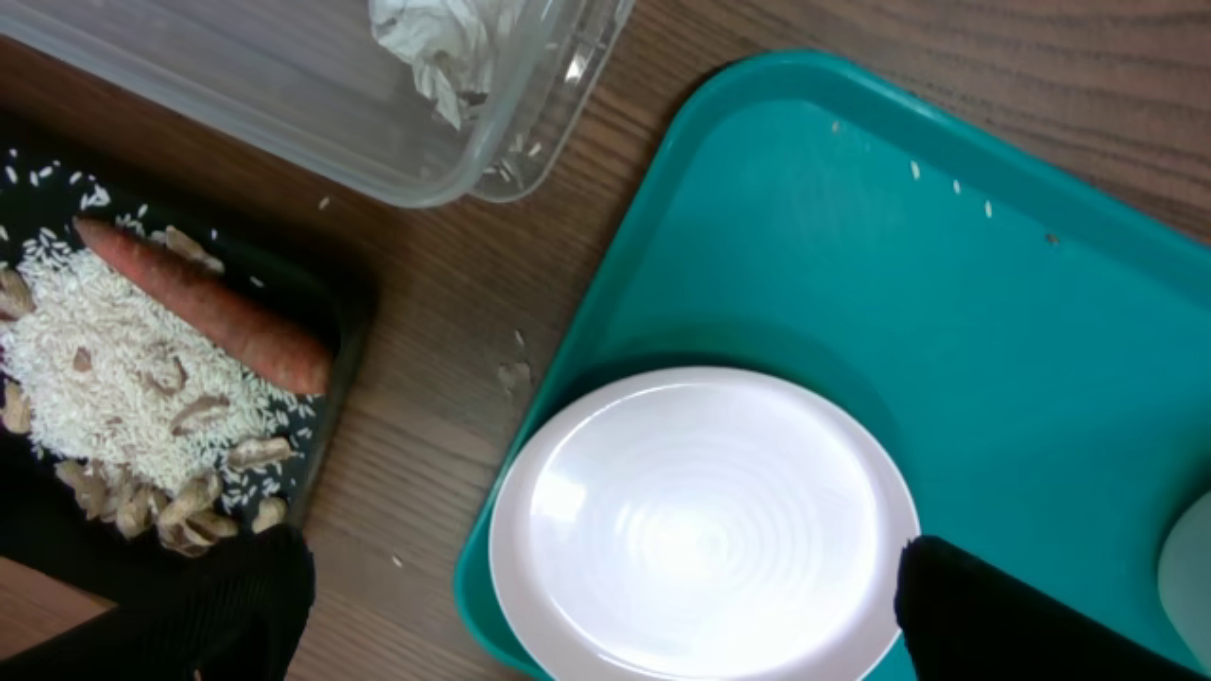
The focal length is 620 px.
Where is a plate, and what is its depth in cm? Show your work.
Location: (701, 521)
Edge pixels: (491, 523), (918, 523)
Apparent size = 918 - 491 = 427 px
Physical size: about 19.0 cm
Distance = focal length * physical size / apparent size = 620 * 19.0 / 427 = 27.6 cm
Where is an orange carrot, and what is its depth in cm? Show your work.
Location: (209, 311)
Edge pixels: (190, 324), (217, 278)
Apparent size = sqrt((217 - 190)^2 + (324 - 278)^2) = 53 px
Physical size: about 2.2 cm
Distance = focal length * physical size / apparent size = 620 * 2.2 / 53 = 25.7 cm
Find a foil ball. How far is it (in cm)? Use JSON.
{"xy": [445, 46], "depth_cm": 20.0}
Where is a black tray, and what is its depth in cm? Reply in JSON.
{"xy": [339, 311], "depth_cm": 25.5}
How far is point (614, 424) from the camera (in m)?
0.275
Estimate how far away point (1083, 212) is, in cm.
23.2
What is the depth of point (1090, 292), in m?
0.245
